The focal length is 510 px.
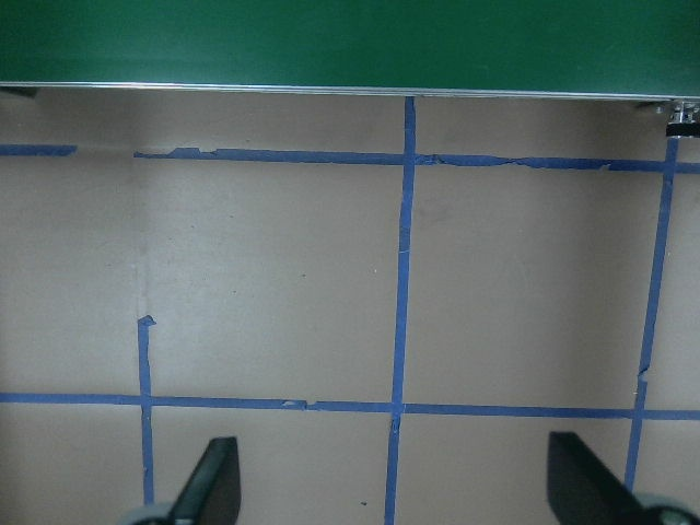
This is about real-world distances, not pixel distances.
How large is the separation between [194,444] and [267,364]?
4.44 inches

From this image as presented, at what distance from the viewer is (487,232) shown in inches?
18.63

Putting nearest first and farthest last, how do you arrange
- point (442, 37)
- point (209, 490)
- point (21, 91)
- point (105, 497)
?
point (209, 490)
point (442, 37)
point (21, 91)
point (105, 497)

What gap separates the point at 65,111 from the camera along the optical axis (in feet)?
1.50

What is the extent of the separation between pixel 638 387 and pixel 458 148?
29.5cm

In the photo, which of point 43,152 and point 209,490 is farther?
point 43,152

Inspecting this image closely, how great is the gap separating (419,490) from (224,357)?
23.8cm

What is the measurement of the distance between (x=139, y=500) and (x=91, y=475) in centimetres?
5.5

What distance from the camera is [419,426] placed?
502mm

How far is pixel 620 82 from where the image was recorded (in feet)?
1.27

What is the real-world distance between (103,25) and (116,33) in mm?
11

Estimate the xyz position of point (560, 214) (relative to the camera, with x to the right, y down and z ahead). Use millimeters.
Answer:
(192, -43, 471)

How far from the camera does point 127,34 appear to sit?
38.3 cm

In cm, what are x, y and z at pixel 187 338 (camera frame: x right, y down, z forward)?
(-16.1, 7.4, 48.9)

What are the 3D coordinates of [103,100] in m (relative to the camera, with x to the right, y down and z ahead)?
(-0.226, -0.146, 0.455)

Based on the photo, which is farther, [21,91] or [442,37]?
[21,91]

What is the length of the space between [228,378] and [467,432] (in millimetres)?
243

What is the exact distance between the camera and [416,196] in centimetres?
46.8

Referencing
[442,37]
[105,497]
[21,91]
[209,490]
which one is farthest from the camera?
[105,497]

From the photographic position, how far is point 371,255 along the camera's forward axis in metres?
0.48

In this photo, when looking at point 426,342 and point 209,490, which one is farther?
point 426,342

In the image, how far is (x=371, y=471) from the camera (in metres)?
0.51

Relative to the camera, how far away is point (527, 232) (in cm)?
47.3
